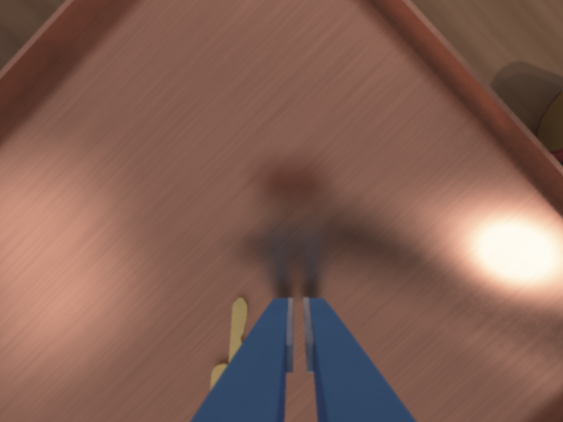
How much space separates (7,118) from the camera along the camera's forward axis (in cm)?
14.8

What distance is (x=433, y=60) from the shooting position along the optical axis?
0.455ft

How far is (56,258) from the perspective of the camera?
152 millimetres

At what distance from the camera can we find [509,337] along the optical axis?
0.15 m

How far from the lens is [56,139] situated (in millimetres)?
148

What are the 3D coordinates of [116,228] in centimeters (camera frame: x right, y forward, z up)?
(-7.1, 15.0, -0.7)

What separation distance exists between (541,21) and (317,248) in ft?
0.44

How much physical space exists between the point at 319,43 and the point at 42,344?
176 mm

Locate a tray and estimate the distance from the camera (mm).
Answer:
[260, 194], 147 mm

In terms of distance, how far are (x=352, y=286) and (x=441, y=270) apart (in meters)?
0.04

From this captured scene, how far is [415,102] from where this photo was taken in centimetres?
14.2

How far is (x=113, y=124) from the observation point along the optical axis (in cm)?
14.7

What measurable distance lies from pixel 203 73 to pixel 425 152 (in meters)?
0.10

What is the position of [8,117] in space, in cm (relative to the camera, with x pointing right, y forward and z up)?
(-11.5, 14.8, 3.9)

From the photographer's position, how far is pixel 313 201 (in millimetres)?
147
